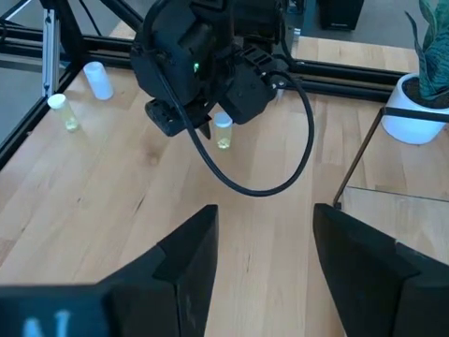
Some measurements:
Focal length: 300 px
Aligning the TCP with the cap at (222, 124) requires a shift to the left.
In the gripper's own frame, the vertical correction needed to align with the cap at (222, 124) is 0.043 m down.
